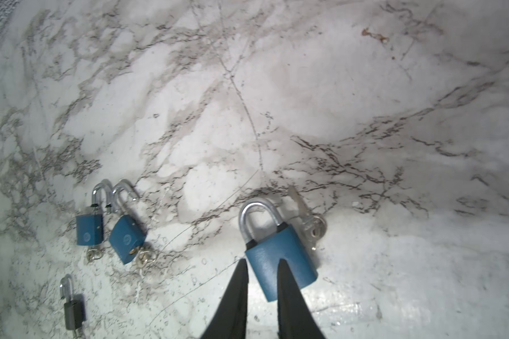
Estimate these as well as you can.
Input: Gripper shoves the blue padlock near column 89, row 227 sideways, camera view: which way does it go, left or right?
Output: left
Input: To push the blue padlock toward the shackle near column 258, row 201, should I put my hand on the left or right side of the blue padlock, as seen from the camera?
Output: left
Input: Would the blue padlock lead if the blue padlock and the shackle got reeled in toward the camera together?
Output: no
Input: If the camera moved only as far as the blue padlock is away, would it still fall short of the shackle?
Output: no
